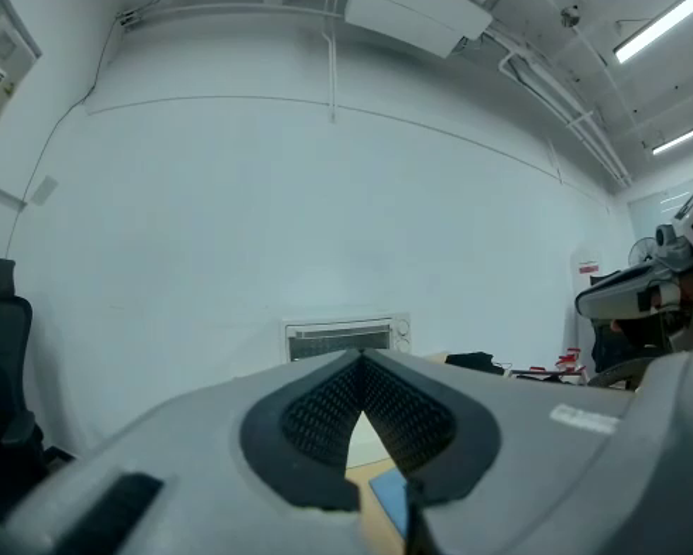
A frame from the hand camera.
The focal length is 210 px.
the point at (357, 132) depth ... 99.5 cm
far object the point at (532, 301) vs the point at (435, 181) ... The point at (532, 301)
the point at (383, 151) depth (from camera) ... 102.4 cm
lens-to-point at (481, 191) distance ... 119.7 cm
the point at (271, 197) range from camera ... 86.6 cm
distance between the point at (362, 161) and the point at (532, 301) ... 154.0 cm
distance from the point at (271, 197) to the point at (383, 151) ... 64.8 cm
